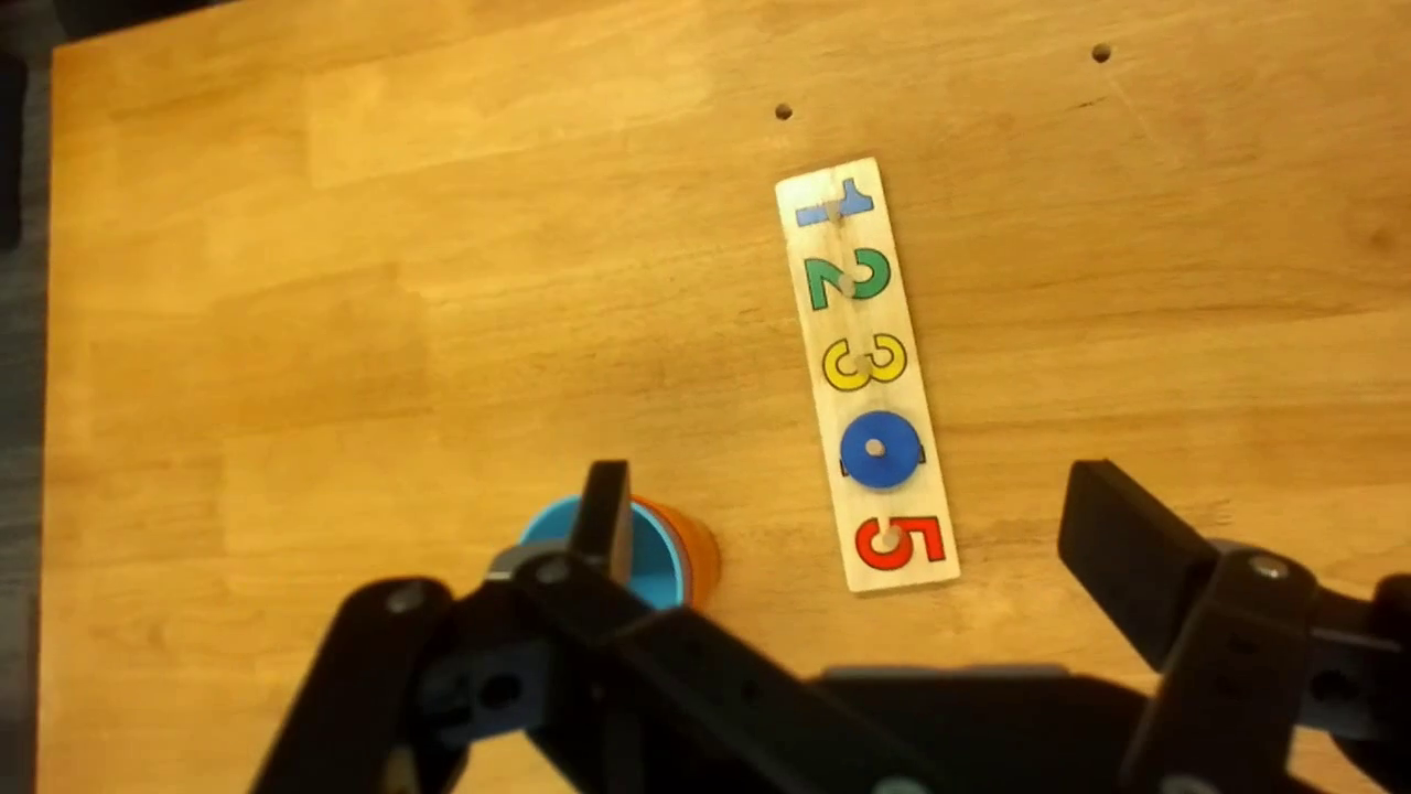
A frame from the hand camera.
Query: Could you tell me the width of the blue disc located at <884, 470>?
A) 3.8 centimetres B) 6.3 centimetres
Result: A)
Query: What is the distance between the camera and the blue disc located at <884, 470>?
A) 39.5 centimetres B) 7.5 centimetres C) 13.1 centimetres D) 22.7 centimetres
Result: A)
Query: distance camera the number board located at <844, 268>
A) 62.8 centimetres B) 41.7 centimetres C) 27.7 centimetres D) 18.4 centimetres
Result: B)
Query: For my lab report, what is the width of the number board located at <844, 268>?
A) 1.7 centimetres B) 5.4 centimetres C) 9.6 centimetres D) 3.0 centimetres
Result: B)
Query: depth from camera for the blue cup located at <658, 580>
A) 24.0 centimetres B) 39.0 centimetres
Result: B)
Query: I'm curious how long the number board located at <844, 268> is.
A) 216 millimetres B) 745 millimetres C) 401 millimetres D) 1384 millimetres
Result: A)
